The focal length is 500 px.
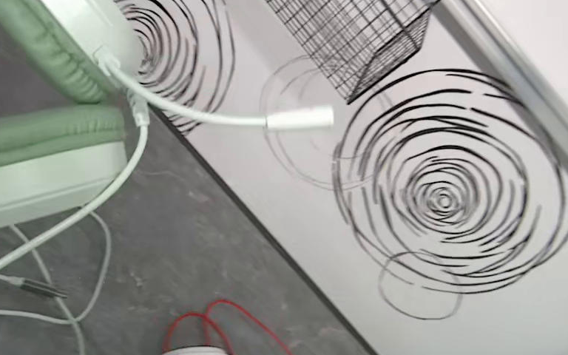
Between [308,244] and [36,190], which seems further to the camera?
[308,244]

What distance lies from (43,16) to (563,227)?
0.68 metres

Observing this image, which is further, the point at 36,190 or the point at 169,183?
the point at 169,183

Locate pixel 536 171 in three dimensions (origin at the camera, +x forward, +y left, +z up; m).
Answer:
(0.665, -0.320, 0.009)

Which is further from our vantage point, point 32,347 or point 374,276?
point 374,276

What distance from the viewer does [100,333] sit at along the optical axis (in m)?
0.52

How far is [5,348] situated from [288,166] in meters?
0.45

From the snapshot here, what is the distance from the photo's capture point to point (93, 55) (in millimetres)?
219

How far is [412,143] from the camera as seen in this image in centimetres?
70.1

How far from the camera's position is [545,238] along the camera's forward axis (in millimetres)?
700

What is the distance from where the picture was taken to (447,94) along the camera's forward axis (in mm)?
655

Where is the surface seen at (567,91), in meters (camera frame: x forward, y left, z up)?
(0.603, -0.328, 0.096)

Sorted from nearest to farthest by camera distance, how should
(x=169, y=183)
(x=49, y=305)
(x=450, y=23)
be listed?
(x=49, y=305) → (x=450, y=23) → (x=169, y=183)

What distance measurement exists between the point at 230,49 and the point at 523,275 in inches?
20.29

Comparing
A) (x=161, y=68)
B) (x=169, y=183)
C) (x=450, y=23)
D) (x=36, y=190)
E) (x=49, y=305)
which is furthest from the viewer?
(x=161, y=68)

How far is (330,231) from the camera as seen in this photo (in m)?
0.80

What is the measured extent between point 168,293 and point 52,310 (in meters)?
0.14

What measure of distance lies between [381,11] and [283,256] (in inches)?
14.87

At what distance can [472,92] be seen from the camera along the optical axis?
64.5 centimetres

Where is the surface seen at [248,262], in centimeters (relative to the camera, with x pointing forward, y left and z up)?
(72.9, 5.5, -11.4)

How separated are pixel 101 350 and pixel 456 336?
55.3cm

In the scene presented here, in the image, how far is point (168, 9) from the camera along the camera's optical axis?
0.72 m

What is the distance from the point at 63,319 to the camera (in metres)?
0.49
